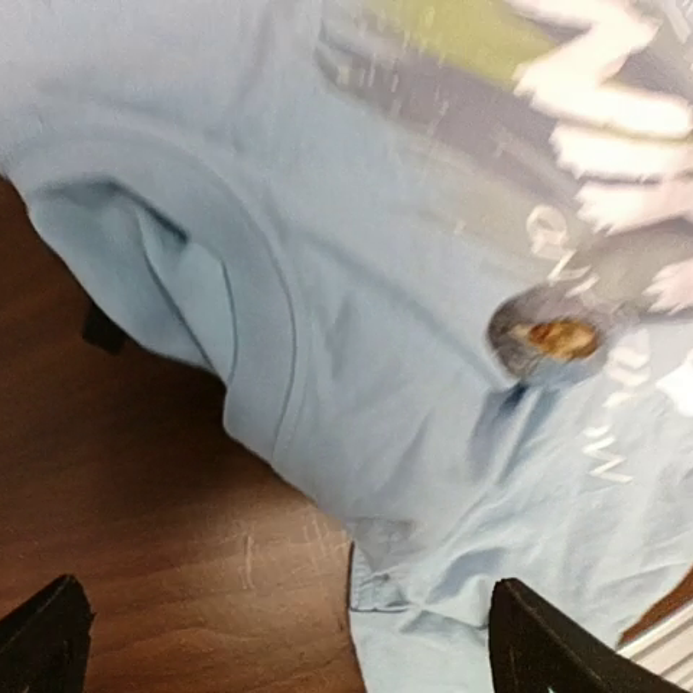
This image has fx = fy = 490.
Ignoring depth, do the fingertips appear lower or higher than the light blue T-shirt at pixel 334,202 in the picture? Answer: The fingertips are lower in the picture.
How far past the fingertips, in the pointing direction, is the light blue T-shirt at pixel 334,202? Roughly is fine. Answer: The light blue T-shirt at pixel 334,202 is 0.10 metres ahead.
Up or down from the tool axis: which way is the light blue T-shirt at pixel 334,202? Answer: To aim directly at the light blue T-shirt at pixel 334,202, the end effector must shift, in its own frame, up.
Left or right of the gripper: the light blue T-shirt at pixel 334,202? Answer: That's right.
